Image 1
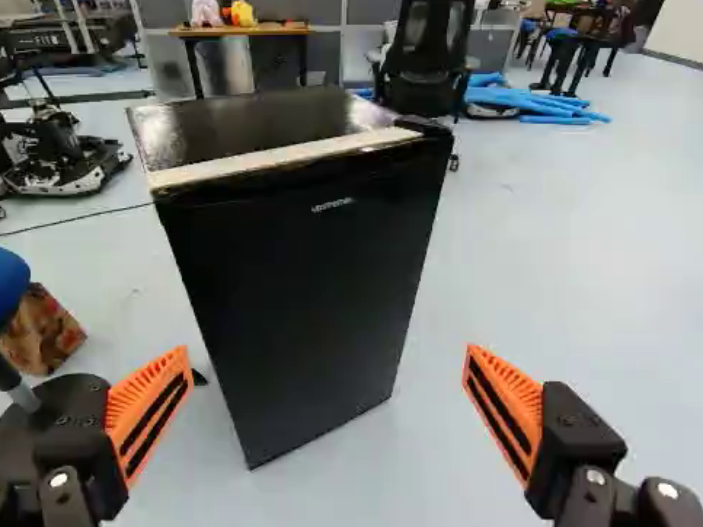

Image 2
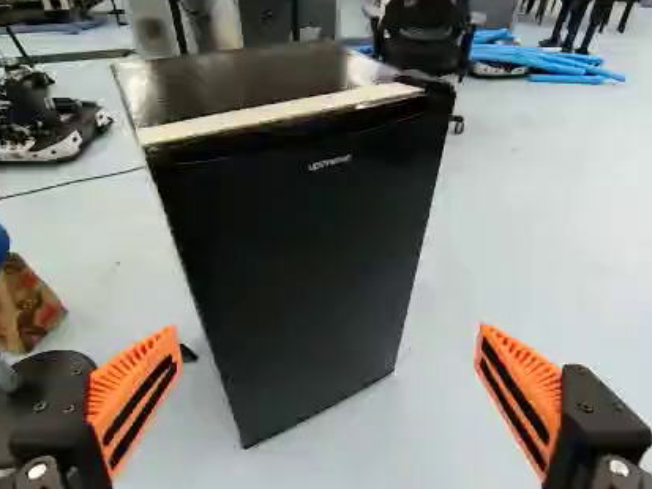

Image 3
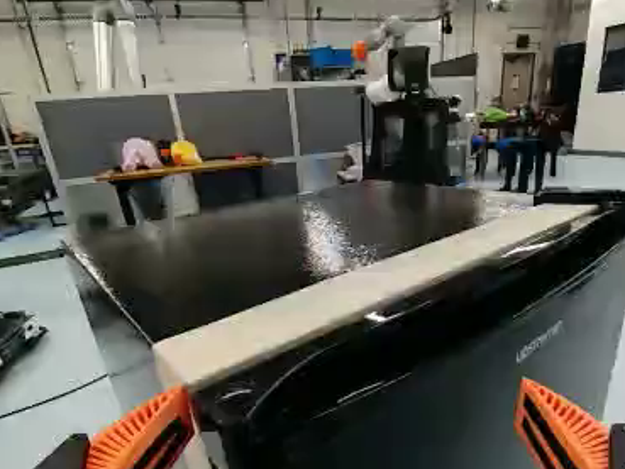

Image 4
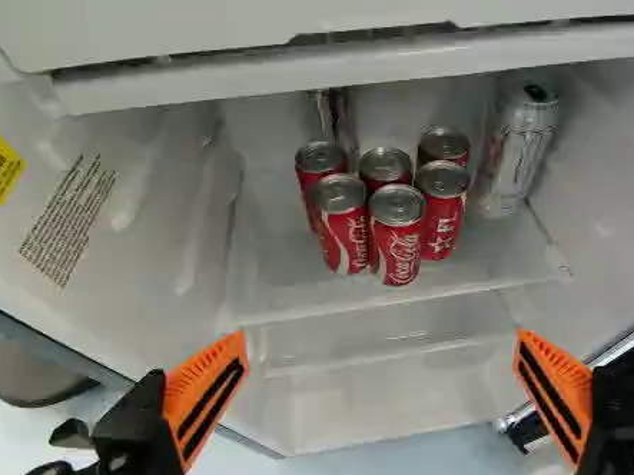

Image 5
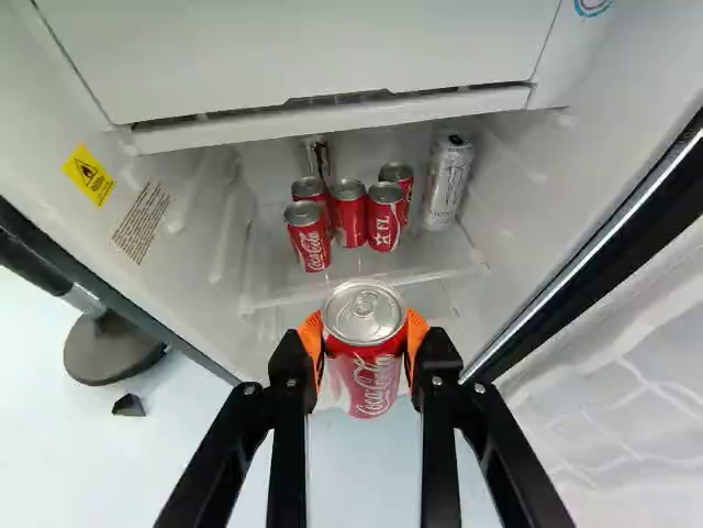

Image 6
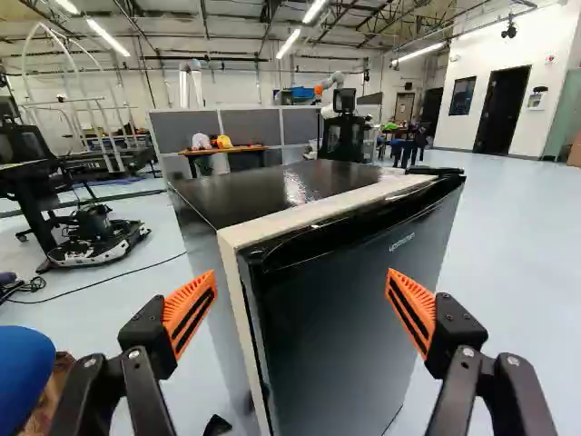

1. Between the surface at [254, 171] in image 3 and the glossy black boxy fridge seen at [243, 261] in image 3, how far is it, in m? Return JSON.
{"value_m": 2.78}
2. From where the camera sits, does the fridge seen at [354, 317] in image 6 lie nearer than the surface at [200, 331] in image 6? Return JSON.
{"value": true}
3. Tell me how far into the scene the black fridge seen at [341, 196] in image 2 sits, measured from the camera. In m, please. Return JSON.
{"value_m": 0.58}
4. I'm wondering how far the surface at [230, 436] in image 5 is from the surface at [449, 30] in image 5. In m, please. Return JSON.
{"value_m": 0.27}
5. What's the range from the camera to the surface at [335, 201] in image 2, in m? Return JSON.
{"value_m": 0.58}
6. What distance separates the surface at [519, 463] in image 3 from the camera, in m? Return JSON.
{"value_m": 0.29}
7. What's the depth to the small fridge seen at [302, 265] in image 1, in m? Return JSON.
{"value_m": 0.54}
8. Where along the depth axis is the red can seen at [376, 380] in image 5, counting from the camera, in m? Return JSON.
{"value_m": 0.17}
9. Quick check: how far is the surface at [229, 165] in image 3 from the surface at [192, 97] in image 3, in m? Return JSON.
{"value_m": 0.50}
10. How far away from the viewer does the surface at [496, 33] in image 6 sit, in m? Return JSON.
{"value_m": 4.84}
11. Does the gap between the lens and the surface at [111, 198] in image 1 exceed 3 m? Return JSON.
{"value": false}
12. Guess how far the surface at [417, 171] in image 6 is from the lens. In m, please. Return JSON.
{"value_m": 0.44}
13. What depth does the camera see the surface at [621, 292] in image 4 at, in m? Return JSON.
{"value_m": 0.27}
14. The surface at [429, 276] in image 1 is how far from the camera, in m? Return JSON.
{"value_m": 1.53}
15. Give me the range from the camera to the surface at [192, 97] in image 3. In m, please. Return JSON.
{"value_m": 2.82}
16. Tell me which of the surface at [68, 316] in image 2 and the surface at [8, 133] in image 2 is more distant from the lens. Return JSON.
{"value": "surface at [8, 133] in image 2"}
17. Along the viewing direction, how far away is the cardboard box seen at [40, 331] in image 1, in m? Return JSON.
{"value_m": 0.97}
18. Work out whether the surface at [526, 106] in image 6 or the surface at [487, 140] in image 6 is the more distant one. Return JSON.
{"value": "surface at [487, 140] in image 6"}
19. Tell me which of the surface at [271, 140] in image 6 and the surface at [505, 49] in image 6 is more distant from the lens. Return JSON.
{"value": "surface at [505, 49] in image 6"}
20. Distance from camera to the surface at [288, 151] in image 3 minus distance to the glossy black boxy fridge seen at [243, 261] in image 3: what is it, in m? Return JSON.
{"value_m": 2.91}
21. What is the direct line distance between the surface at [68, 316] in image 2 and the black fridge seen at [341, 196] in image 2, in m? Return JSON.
{"value_m": 1.15}
